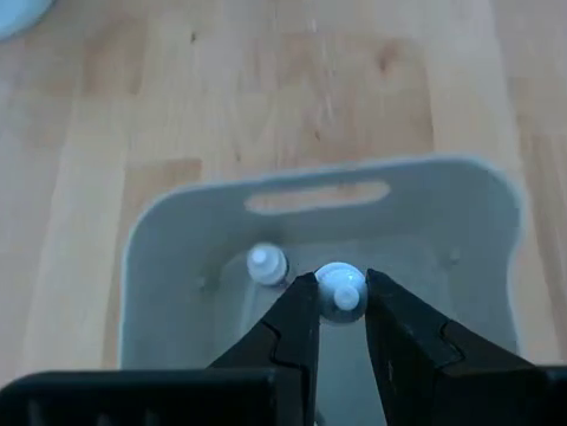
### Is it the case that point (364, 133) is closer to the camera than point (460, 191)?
no

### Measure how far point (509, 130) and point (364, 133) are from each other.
approx 8.1 cm

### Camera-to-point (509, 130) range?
Point (509, 130) sits about 20.8 cm away.

